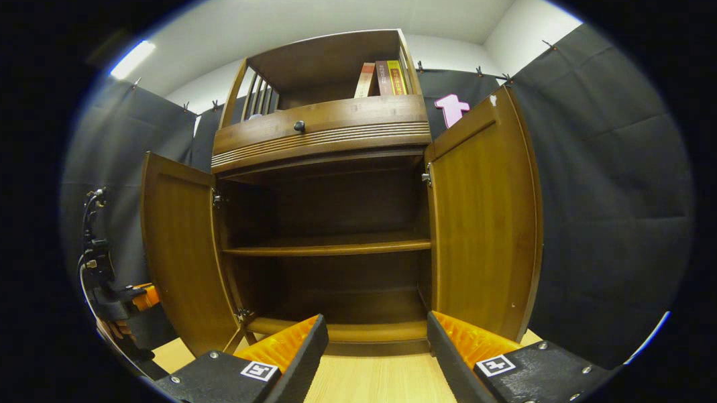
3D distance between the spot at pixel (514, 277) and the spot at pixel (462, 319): 6.9in.
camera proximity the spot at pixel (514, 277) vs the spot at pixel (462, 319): The spot at pixel (514, 277).
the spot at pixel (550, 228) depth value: 27.3in.
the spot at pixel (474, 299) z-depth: 9.7in.
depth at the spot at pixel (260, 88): 28.4in.
